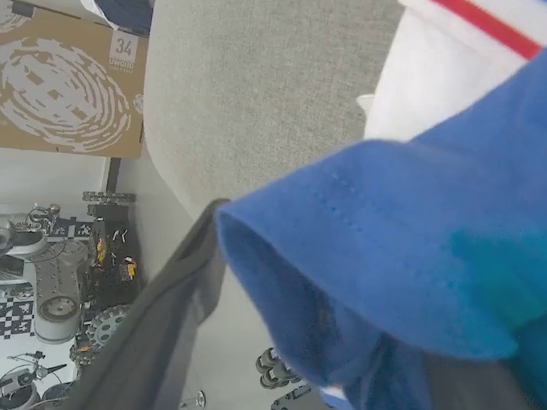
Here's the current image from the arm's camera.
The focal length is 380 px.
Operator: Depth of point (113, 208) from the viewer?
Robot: 1556 mm
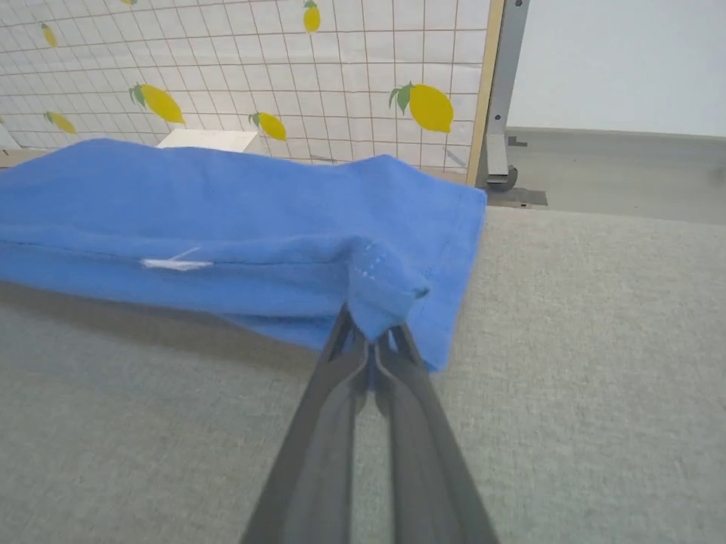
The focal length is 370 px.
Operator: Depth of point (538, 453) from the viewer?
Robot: 150 mm
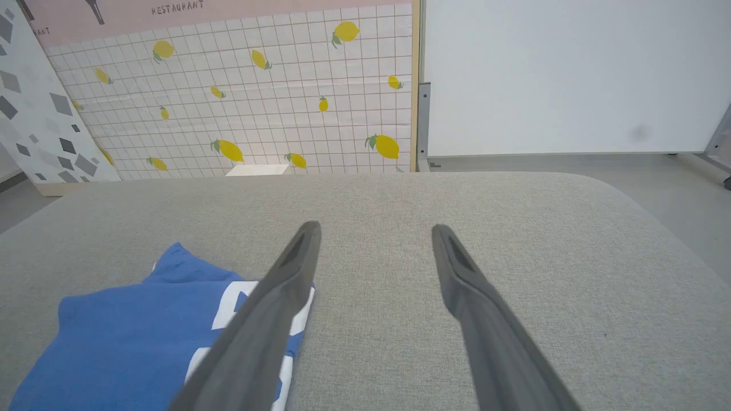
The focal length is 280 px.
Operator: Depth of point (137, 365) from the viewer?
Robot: 223 mm
